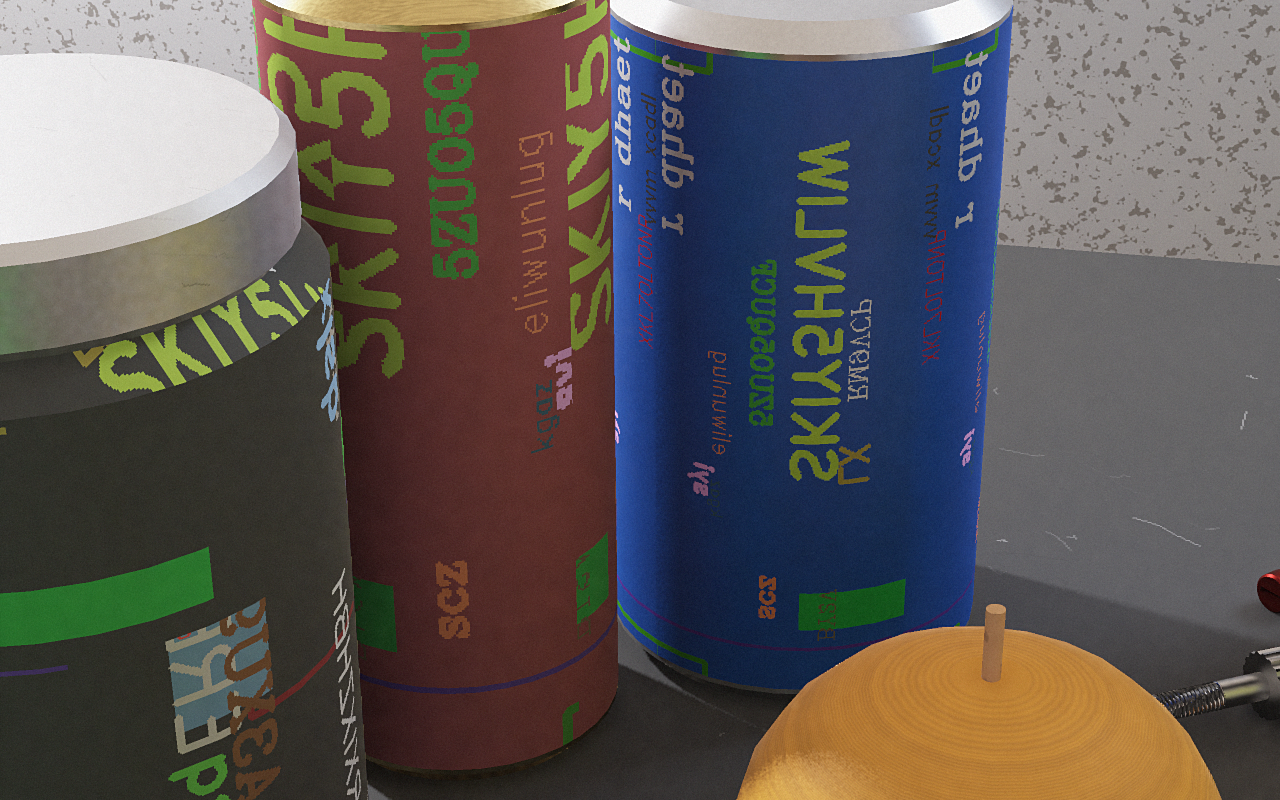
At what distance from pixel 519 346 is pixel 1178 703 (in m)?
0.130

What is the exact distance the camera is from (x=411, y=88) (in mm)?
322

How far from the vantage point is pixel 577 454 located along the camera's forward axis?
0.359m

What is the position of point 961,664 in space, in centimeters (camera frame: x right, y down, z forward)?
(4.1, 3.4, 29.7)

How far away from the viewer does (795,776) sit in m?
0.293

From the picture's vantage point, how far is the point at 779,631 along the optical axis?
389 millimetres

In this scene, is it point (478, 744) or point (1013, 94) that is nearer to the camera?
point (478, 744)

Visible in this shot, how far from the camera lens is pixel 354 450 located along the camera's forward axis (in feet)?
1.153

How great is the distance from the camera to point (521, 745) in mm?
374

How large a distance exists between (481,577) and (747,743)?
0.199 feet

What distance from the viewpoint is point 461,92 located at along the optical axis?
32.3 centimetres

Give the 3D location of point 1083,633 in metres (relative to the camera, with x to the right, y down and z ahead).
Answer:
(0.081, 0.043, 0.419)

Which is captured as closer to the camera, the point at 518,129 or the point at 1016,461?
the point at 518,129

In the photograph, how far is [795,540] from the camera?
381 millimetres

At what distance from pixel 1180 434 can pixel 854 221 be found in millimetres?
160

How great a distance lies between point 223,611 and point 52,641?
0.073 feet

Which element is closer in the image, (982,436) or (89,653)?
(89,653)
